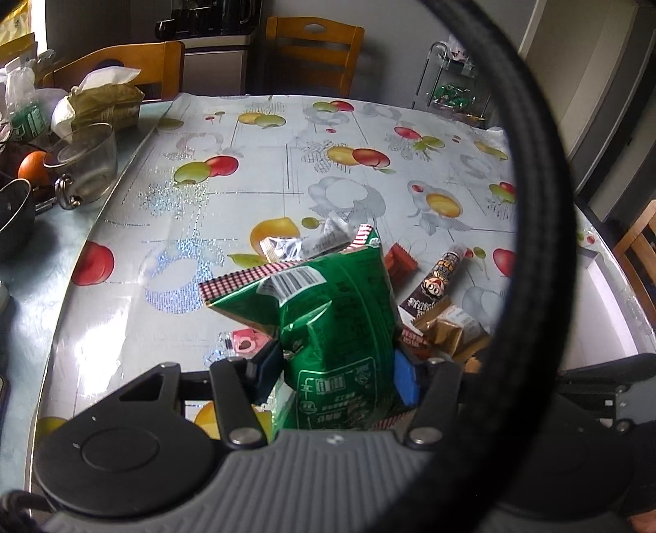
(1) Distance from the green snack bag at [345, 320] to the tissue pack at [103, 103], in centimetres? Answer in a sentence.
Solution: The real-world distance between the tissue pack at [103, 103] and the green snack bag at [345, 320] is approximately 52.4 centimeters.
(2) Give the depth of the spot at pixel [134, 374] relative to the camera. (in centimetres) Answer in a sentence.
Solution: The camera is separated from the spot at pixel [134, 374] by 19.6 centimeters.
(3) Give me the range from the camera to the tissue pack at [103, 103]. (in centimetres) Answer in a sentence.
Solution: The tissue pack at [103, 103] lies at roughly 32.9 centimeters from the camera.
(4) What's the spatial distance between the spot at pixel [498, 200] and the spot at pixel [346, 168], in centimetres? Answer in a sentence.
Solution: The estimated distance from the spot at pixel [346, 168] to the spot at pixel [498, 200] is 26.5 centimeters.
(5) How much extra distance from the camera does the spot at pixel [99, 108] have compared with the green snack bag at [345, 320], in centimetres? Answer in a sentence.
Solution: The spot at pixel [99, 108] is farther from the camera than the green snack bag at [345, 320] by 19.9 centimeters.
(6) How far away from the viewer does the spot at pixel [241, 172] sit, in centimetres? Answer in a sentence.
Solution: The photo places the spot at pixel [241, 172] at a depth of 37.6 centimeters.
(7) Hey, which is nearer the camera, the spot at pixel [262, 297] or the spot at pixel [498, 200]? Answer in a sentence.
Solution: Checking the spot at pixel [262, 297] against the spot at pixel [498, 200], the one with less depth is the spot at pixel [262, 297].
